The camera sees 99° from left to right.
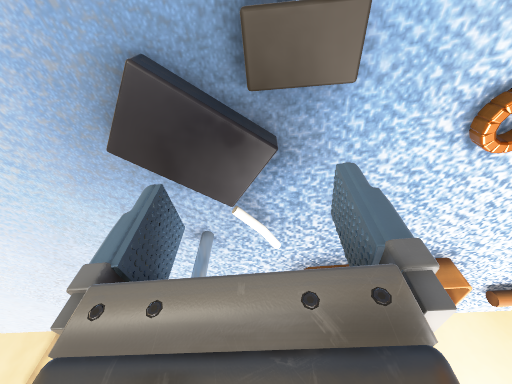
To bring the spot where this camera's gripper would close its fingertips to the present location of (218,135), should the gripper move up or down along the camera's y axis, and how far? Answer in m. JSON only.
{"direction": "up", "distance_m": 0.037}

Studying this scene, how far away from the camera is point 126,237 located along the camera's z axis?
0.095 m

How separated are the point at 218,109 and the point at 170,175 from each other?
2.20 inches

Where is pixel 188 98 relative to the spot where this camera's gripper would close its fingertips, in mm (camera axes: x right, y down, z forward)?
(-32, -53, -16)

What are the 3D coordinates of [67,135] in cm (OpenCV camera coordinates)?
(-12.7, -3.8, 14.9)

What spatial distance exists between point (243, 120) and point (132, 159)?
0.074 meters

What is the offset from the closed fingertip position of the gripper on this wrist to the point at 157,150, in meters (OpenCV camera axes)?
(-0.058, -0.030, 0.004)

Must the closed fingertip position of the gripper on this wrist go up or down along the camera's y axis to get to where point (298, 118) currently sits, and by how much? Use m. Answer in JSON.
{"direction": "up", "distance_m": 0.051}

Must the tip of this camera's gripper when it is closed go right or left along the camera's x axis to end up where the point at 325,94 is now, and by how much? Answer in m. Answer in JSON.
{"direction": "right", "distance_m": 0.044}

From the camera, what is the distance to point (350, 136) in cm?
14.7

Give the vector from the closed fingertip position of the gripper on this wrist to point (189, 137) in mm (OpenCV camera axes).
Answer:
(-36, -36, -2)

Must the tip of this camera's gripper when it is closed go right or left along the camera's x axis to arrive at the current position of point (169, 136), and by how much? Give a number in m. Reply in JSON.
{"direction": "left", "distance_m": 0.048}

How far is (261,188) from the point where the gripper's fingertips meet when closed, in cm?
4.7

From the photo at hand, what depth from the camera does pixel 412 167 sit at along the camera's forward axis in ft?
0.533

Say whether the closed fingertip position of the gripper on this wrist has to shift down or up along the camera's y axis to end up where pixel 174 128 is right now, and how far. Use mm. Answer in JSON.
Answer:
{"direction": "up", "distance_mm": 41}

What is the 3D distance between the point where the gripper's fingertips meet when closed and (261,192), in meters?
0.049

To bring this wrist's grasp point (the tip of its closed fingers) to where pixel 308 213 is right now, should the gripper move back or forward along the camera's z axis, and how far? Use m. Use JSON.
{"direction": "forward", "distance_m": 0.063}

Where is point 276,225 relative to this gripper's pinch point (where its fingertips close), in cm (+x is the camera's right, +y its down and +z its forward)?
(2.2, 2.7, 7.4)

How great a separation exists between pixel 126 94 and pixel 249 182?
0.085m

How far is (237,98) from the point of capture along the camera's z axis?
13.2cm
